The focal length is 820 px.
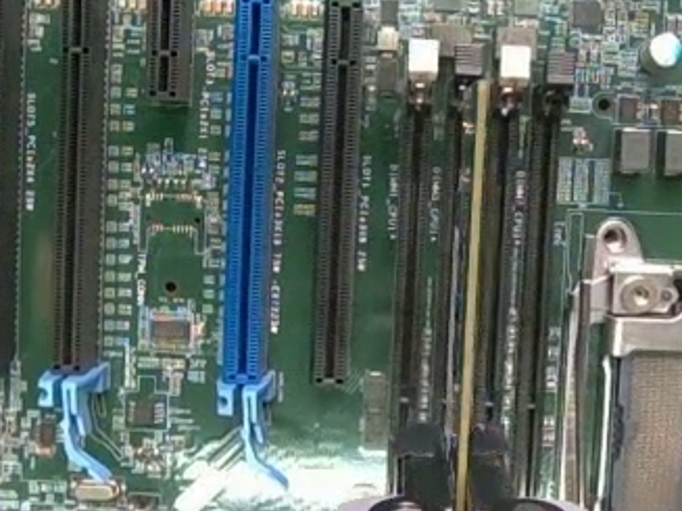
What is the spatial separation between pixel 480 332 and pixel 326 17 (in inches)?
3.27

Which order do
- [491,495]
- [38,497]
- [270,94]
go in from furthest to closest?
[38,497]
[270,94]
[491,495]

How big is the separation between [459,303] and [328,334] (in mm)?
32

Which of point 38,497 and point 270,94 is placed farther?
point 38,497

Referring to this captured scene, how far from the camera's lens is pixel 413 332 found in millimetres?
199

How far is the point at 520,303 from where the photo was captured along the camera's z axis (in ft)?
0.651

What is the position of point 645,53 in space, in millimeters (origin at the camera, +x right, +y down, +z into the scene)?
(72, -48, 187)

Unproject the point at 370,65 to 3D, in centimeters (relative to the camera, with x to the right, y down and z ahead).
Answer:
(0.7, -4.6, 19.6)

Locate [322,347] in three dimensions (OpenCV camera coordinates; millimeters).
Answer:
(-4, 21, 196)

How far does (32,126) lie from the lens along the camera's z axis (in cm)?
20.2

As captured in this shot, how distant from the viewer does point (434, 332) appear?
20.0 cm

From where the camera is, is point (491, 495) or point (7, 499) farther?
point (7, 499)

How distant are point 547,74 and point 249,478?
0.121 metres

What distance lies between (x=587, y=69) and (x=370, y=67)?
5.3 centimetres

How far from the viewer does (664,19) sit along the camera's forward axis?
0.190 meters

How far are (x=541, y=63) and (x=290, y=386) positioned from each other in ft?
0.325

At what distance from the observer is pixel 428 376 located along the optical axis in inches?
7.94

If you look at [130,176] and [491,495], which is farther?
[130,176]

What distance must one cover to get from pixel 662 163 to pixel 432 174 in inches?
2.16

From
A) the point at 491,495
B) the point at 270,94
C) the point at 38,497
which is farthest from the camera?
the point at 38,497

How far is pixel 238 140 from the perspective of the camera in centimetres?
19.2

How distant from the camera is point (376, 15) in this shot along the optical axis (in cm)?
19.4

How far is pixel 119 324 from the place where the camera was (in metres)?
0.207
